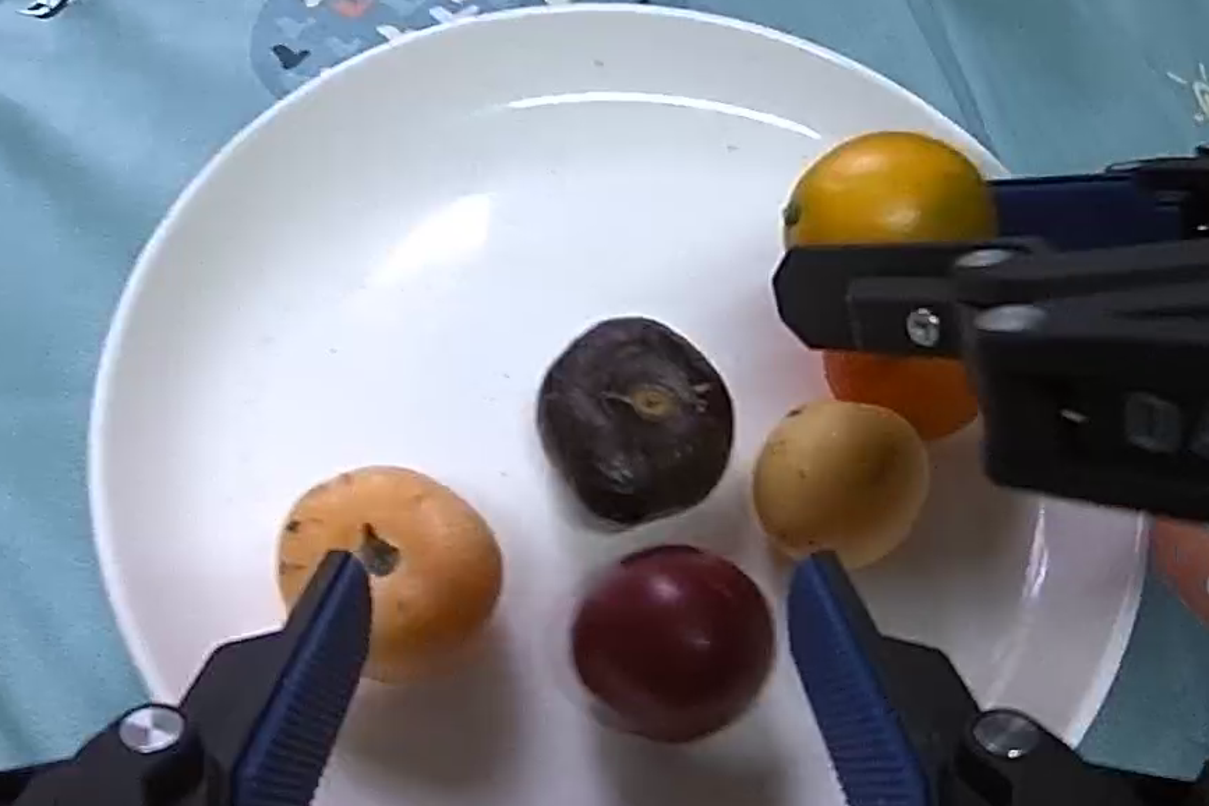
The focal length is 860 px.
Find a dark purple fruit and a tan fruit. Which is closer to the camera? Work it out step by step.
Dark purple fruit: at (636, 416), depth ≈ 18.0 cm
Tan fruit: at (403, 569), depth ≈ 15.5 cm
Comparison: 15.5 < 18.0
Closer to the camera: tan fruit
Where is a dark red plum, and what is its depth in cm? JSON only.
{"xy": [671, 642], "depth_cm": 14.4}
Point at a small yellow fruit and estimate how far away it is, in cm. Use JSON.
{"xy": [838, 481], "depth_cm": 16.5}
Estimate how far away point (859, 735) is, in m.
0.088
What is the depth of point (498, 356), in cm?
21.5
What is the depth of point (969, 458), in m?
0.201
